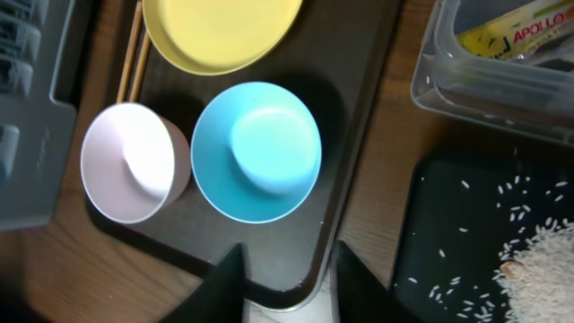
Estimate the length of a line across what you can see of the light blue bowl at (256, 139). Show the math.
Real size ≈ 12.2 cm
Edges: (256, 82), (256, 222)
Size in pixels = 222 - 82 = 140 px
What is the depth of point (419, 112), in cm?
25.3
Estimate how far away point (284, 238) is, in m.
0.288
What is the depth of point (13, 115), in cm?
31.2
